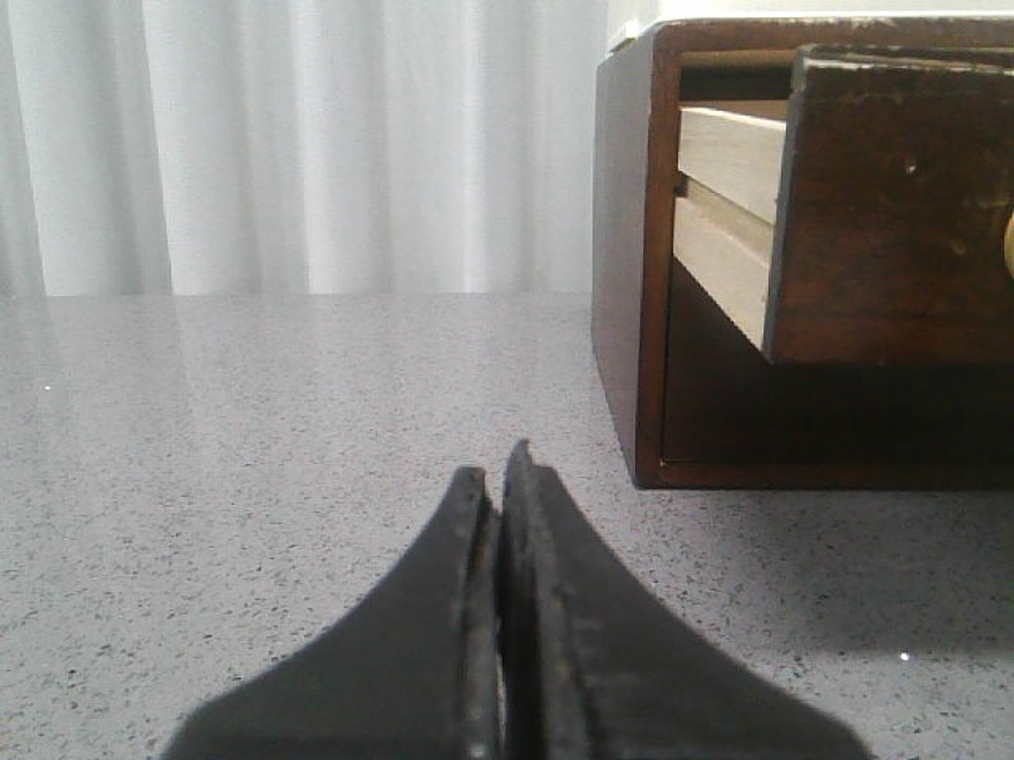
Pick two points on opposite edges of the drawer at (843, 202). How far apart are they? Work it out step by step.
Real size ~ 7.8 cm
Edge pixels: (843, 46), (843, 363)
Apparent size = 363 - 46 = 317 px
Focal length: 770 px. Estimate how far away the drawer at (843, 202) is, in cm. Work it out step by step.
Distance = focal length * real size / apparent size = 770 * 7.8 / 317 = 18.9 cm
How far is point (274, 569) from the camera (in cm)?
31.4
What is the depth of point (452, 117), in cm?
73.4
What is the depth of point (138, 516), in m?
0.357
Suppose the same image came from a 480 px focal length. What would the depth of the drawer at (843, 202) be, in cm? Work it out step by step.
Distance = focal length * real size / apparent size = 480 * 7.8 / 317 = 11.8 cm
